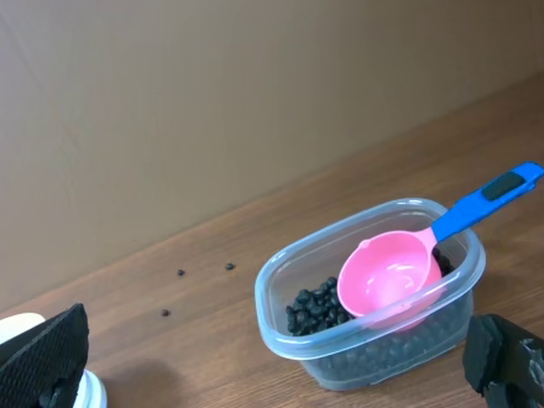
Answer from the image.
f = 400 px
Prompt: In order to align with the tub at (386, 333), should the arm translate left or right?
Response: Right.

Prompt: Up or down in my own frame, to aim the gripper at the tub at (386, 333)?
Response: Down.

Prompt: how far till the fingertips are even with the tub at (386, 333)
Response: 11.1 centimeters.

